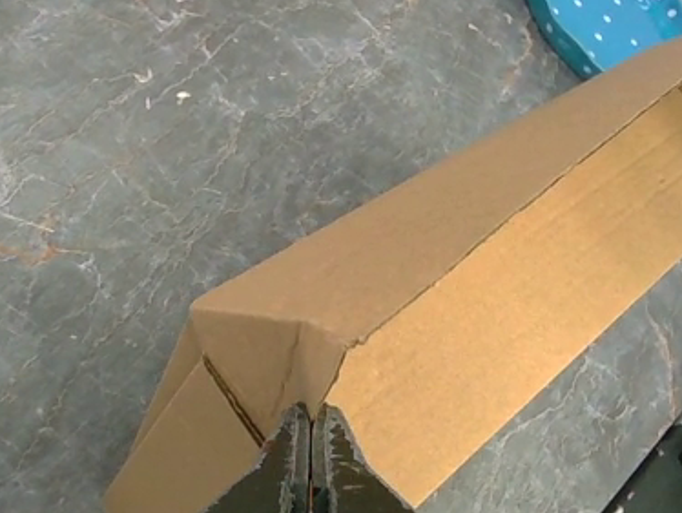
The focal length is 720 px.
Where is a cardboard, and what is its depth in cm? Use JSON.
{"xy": [498, 320], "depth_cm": 22.4}
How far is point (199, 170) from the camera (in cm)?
40.7
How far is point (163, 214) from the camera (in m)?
0.39
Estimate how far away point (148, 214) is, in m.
0.38
